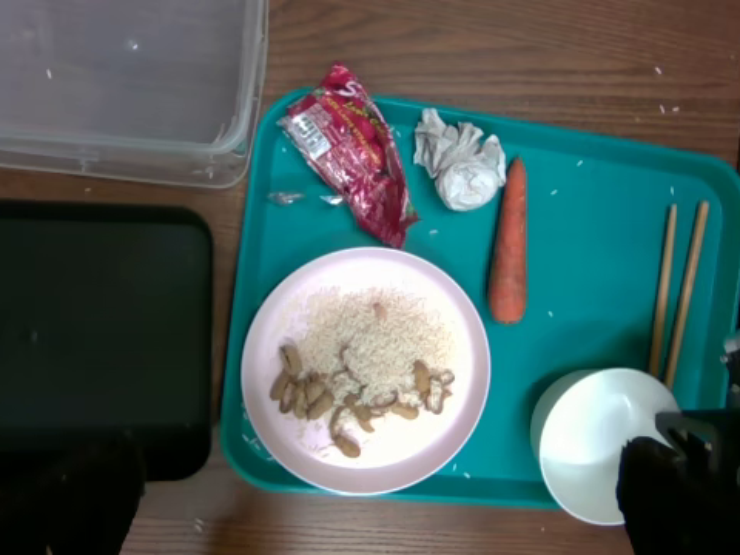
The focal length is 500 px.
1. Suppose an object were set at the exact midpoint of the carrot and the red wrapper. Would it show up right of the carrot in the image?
No
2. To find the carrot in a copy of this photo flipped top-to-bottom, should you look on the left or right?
Right
